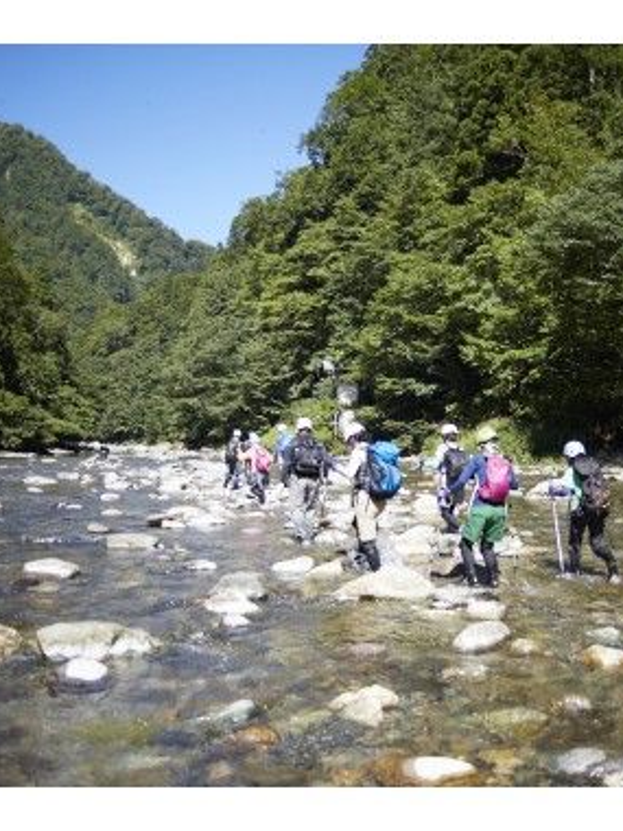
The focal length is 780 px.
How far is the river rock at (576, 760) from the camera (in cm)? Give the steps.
Edge pixels: (552, 761), (607, 761)
True size ≈ 32.1 cm
Size in the image = 607 - 552 = 55 px
Distance = focal length · true size / size in the image = 780 · 32.1 / 55 = 455.2 cm
